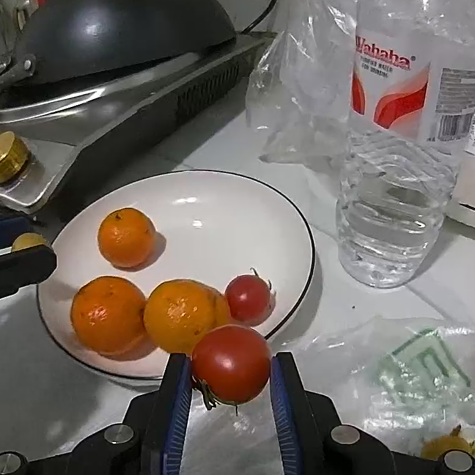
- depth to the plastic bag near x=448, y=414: 16cm
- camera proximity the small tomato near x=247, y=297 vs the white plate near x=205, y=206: the small tomato
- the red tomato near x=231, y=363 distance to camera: 12cm
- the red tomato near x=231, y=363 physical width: 3cm
